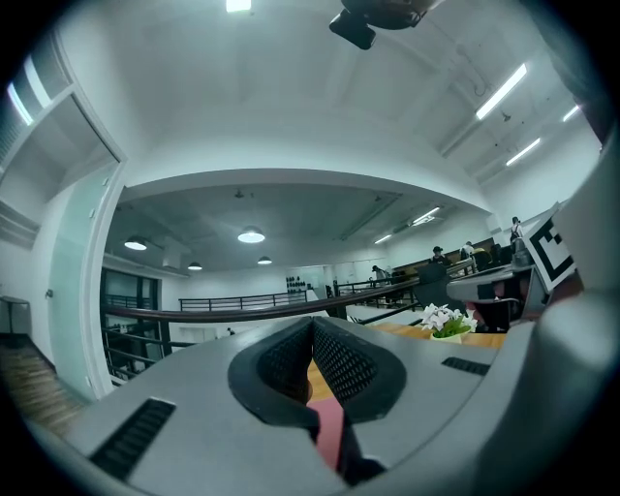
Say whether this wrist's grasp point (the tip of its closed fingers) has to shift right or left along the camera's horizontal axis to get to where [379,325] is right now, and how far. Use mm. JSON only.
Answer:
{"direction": "right", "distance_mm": 493}

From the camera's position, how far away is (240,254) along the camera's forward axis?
5.666m

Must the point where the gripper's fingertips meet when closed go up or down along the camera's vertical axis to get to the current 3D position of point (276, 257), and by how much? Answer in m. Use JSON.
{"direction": "down", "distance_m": 0.430}

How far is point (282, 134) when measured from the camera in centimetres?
146.4

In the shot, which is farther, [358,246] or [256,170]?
[358,246]

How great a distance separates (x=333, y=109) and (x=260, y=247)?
5166 mm

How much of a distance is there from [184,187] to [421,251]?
23.355 ft

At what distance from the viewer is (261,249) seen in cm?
581.4

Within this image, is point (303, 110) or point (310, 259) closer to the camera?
point (303, 110)

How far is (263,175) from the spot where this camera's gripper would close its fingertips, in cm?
152.9

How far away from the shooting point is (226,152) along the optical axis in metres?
1.248

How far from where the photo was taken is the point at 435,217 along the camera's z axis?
15.257 feet

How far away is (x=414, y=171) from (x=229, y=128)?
2.644 meters

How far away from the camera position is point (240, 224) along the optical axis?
417.1 centimetres

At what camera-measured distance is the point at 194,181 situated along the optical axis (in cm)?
119.5

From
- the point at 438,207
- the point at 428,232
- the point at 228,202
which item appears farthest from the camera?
the point at 428,232

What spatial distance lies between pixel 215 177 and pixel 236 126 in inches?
31.19

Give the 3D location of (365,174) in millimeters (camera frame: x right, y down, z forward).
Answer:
(647, -816, 1534)

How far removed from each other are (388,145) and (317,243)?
4.780m

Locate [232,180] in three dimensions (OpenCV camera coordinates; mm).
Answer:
(-779, -661, 1322)

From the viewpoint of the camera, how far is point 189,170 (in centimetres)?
111.1

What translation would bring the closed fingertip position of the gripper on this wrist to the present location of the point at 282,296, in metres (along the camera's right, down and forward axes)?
(-1.209, 2.229, 6.097)

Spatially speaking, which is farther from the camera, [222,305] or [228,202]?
[222,305]

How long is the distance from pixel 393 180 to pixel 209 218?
4.334 meters

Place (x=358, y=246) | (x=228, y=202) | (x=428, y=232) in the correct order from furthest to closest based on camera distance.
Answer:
(x=358, y=246) > (x=428, y=232) > (x=228, y=202)

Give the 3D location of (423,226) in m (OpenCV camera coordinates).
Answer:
(4.742, -0.799, 5.158)

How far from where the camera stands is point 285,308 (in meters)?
0.996
